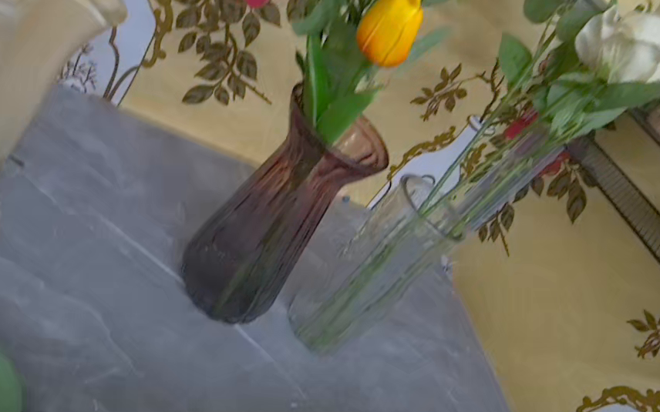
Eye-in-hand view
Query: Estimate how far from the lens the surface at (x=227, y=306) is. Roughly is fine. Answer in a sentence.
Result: The z-distance from the camera to the surface at (x=227, y=306) is 49 cm.
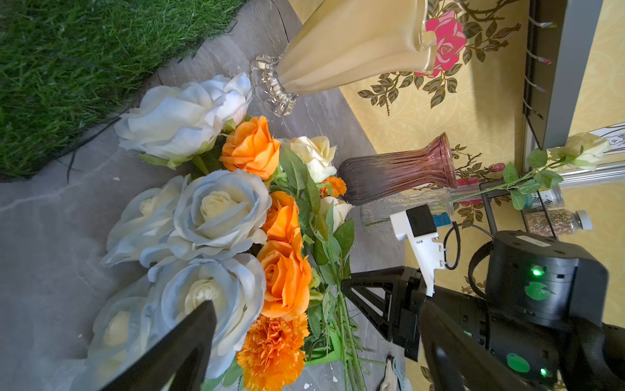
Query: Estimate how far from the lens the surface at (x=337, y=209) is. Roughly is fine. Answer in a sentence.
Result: The z-distance from the camera to the surface at (x=337, y=209) is 33 cm.
